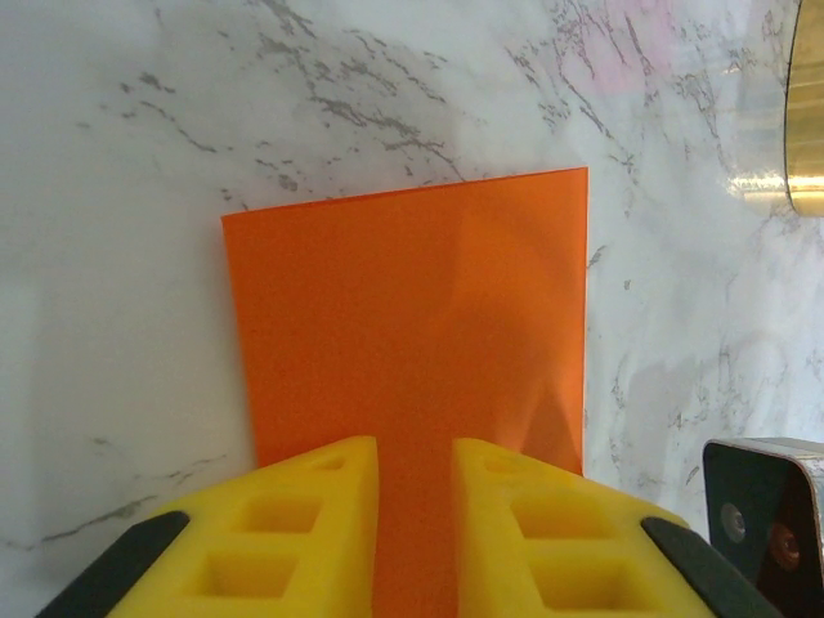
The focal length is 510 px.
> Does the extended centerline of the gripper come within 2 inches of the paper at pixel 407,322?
Yep.
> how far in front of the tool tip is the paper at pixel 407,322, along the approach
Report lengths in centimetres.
1.3 centimetres.
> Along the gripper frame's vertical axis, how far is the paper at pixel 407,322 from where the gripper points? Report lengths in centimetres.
2.3 centimetres up.
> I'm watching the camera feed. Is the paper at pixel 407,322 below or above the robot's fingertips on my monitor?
Above.
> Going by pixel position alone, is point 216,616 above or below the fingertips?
Below.
